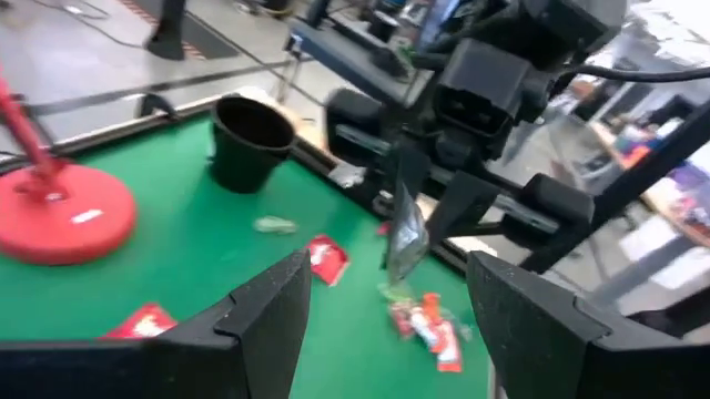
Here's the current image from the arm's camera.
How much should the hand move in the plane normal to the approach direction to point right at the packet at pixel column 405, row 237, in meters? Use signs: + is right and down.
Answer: 0.017, 0.034
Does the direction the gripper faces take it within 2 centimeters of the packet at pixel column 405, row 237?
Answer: No
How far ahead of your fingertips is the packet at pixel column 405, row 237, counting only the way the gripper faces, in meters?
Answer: 0.092
